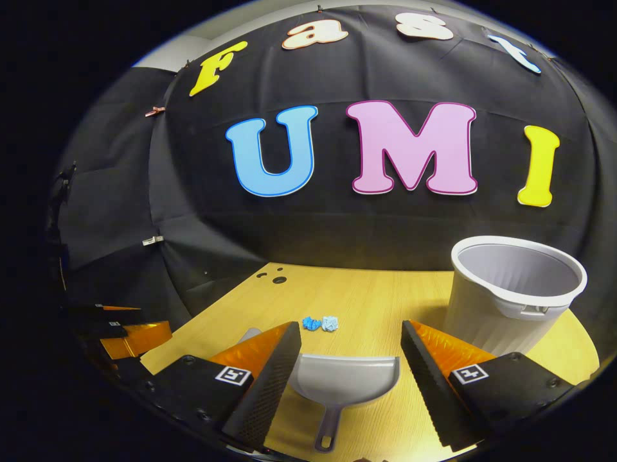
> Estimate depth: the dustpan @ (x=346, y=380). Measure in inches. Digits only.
10.7
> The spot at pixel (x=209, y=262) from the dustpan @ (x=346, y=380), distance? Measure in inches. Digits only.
29.1
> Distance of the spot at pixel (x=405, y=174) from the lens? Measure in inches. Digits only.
19.6
